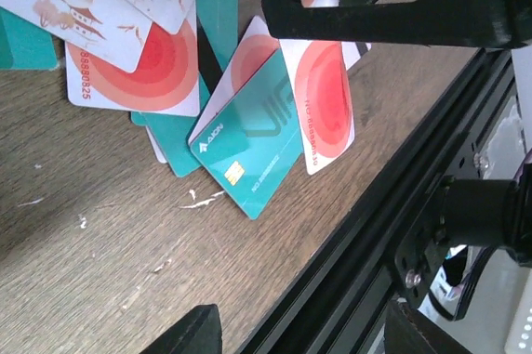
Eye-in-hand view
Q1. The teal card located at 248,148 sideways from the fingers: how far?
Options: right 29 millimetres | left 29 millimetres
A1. left 29 millimetres

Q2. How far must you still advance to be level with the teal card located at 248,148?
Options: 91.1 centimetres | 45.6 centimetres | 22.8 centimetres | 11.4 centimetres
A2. 11.4 centimetres

